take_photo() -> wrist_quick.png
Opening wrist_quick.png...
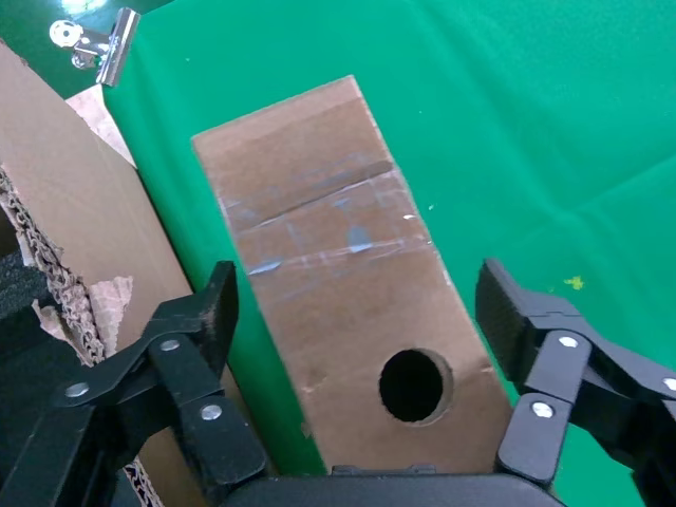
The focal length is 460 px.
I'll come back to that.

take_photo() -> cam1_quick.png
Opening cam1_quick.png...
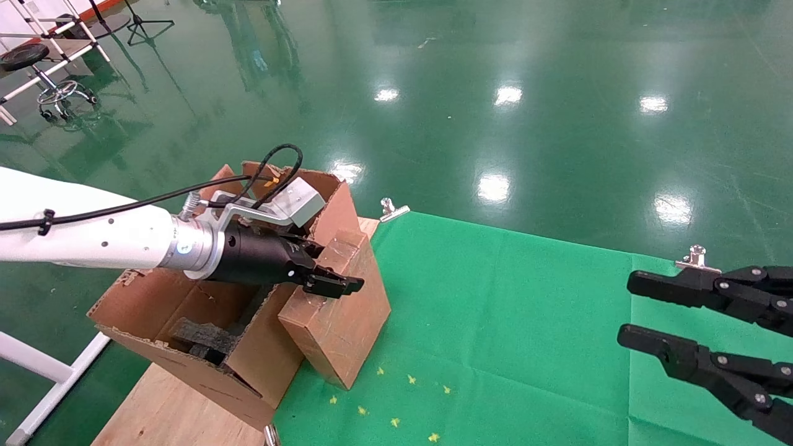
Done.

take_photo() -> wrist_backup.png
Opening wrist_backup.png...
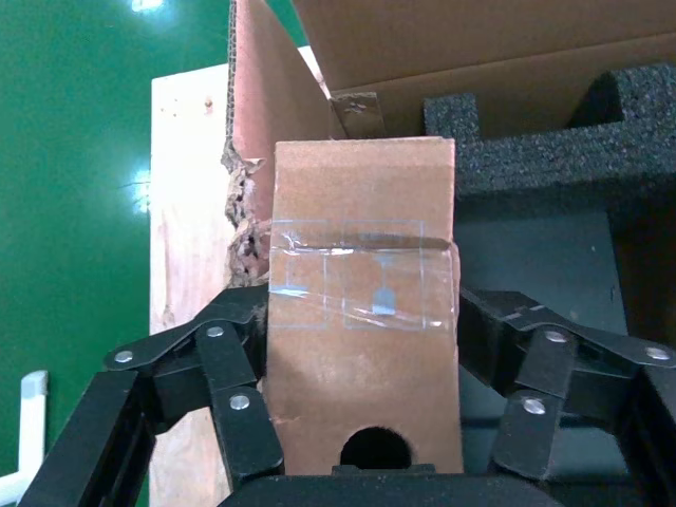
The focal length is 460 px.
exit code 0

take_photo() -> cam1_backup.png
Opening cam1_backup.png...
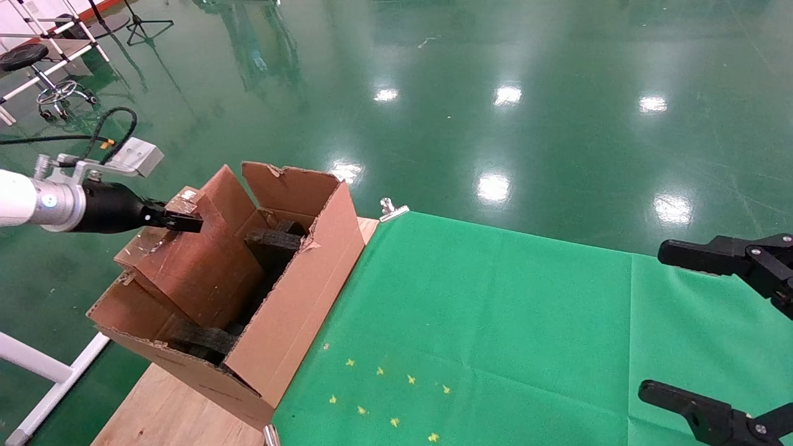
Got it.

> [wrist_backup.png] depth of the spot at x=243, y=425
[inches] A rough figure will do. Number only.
3
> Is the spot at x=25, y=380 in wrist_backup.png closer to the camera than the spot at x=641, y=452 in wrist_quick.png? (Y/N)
N
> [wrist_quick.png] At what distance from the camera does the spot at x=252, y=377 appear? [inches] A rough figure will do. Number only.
14
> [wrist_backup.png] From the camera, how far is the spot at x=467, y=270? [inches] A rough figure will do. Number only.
14
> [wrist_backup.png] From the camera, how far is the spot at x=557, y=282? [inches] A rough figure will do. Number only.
14
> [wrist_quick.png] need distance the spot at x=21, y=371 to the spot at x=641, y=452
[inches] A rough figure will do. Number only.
15
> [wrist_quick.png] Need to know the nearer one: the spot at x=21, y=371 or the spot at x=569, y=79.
spot at x=21, y=371
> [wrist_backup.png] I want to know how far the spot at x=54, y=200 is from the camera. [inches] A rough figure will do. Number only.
18
